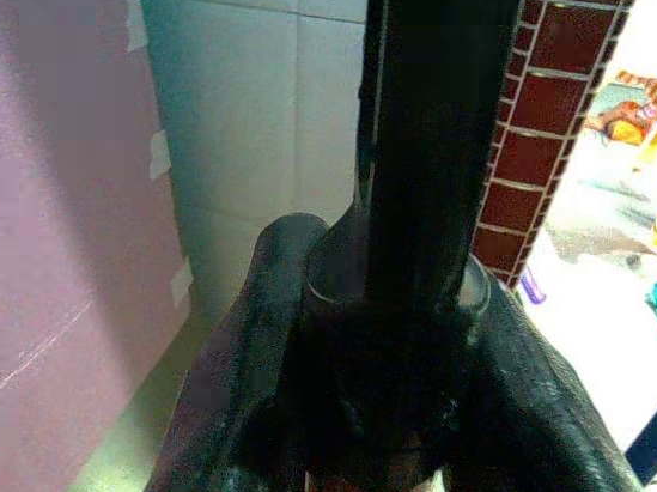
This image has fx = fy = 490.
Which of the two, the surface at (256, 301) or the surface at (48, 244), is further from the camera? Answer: the surface at (48, 244)
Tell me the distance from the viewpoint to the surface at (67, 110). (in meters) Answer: ~0.291 meters
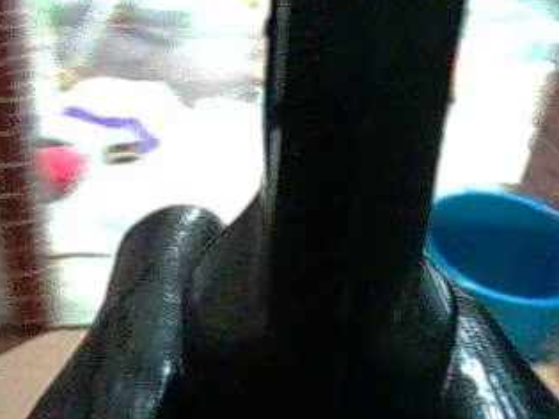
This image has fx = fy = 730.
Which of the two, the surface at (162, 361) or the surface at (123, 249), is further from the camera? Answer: the surface at (123, 249)
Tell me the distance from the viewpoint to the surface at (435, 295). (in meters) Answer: ~0.062 meters
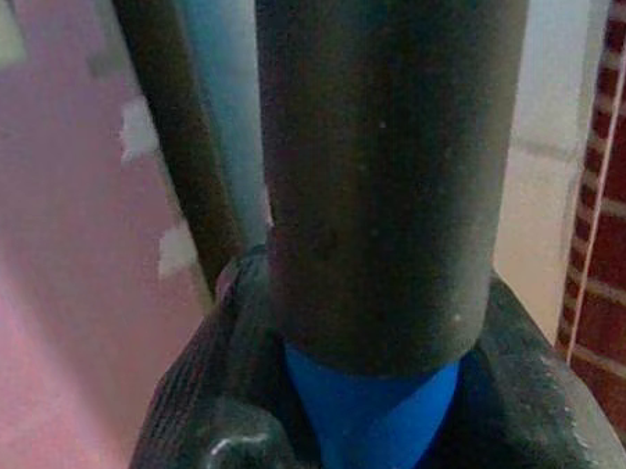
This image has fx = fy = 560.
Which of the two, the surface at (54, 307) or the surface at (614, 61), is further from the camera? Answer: the surface at (54, 307)
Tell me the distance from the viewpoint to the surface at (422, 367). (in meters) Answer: ~0.058 meters
